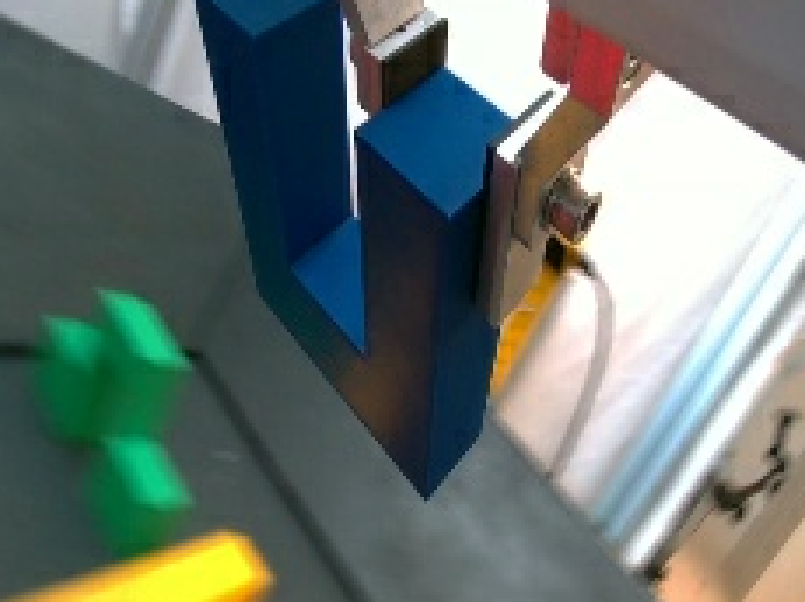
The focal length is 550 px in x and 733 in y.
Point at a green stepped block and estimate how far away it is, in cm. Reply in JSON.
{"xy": [138, 498], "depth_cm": 37.0}
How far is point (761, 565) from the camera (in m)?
3.876
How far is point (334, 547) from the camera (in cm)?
52.0
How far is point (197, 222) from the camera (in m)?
0.605
